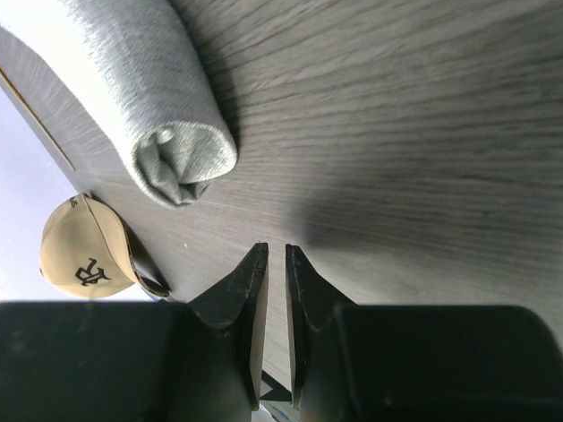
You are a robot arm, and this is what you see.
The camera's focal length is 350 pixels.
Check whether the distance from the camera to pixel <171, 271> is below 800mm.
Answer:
yes
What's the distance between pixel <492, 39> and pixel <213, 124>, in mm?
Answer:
80mm
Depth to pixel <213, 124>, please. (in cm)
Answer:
11.4cm
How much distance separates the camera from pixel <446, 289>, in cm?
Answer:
10.4cm
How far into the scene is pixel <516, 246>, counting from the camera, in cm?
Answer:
8.0cm
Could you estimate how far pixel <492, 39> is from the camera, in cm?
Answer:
6.0cm
